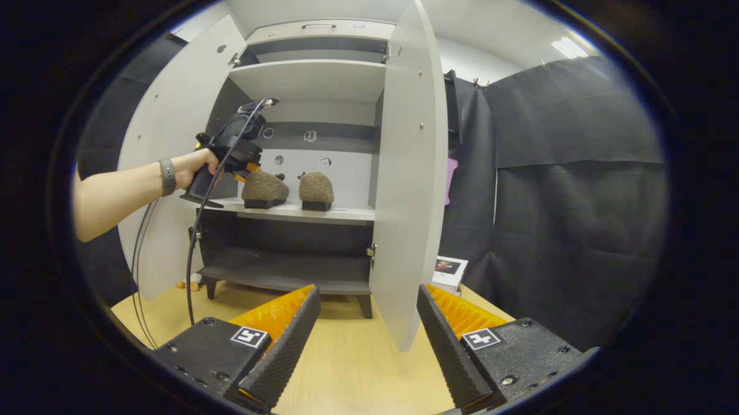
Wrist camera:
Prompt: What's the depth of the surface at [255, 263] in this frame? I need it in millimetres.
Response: 463

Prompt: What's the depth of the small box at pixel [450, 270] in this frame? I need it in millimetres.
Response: 618

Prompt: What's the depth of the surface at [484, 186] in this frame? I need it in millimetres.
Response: 971

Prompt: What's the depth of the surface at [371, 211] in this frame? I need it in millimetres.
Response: 440

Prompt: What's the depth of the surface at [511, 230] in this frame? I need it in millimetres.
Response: 863

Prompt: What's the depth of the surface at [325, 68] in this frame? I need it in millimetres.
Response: 423

